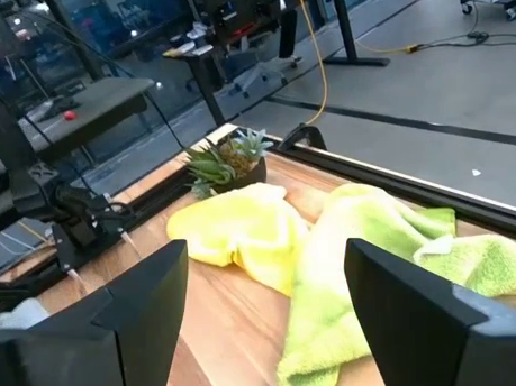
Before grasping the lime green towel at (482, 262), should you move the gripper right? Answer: yes
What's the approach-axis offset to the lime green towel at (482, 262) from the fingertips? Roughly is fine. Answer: 0.18 m
